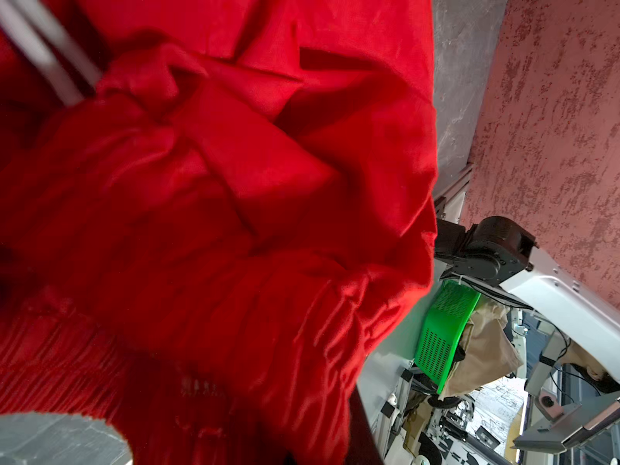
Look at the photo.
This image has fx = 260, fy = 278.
<question>How far does the camera sit from point [65, 142] in centimeters? Roughly is fine.</question>
<answer>6 cm</answer>
<question>How far does the camera sit from point [271, 86] in centimeters? Roughly is fine.</question>
<answer>10 cm</answer>
<question>How far does the camera sit from point [419, 373] in centimeters? Roughly is fine.</question>
<answer>75 cm</answer>
<question>How far does the camera sit from point [126, 196] in centimeters? Roughly is fine.</question>
<answer>7 cm</answer>
<question>How far does the camera sit from point [424, 319] in centimeters? Roughly is fine.</question>
<answer>72 cm</answer>
<question>How far does the camera sit from point [480, 356] in centimeters? Roughly is fine.</question>
<answer>70 cm</answer>
<question>distance camera point [500, 341]
Answer in centimeters. Roughly is fine.</question>
<answer>70 cm</answer>
<question>Estimate, in the real 3D scene, the distance from point [271, 86] to point [419, 373]. Answer in centimeters. Roughly is fine.</question>
<answer>85 cm</answer>
